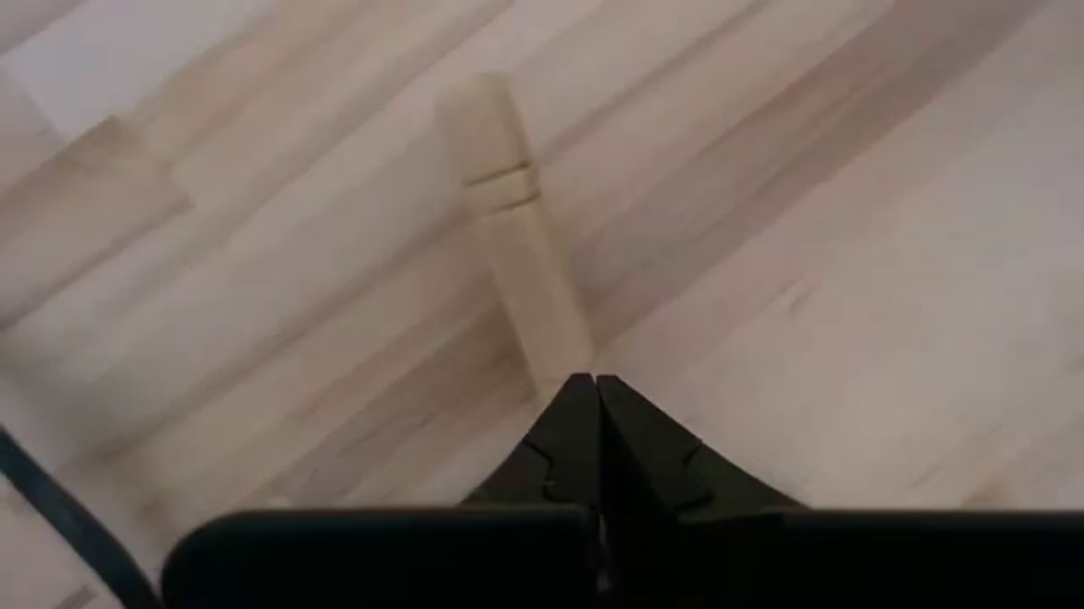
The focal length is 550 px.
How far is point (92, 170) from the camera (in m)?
0.129
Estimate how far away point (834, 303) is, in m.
0.159
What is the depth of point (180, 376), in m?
0.136
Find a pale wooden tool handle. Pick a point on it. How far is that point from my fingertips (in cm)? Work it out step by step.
Where the fingertips would meet: pixel (597, 405), depth ≈ 11.0 cm
Pale wooden tool handle: pixel (476, 109), depth ≈ 12.8 cm
Forward = object depth - fingertip depth = 12.8 - 11.0 = 1.8 cm
Right of the fingertips ≈ -2.6 cm
Down from the fingertips ≈ -6.6 cm
Distance = √(forward² + right² + down²) = √(1.8² + (-2.6)² + (-6.6)²) = 7.3 cm
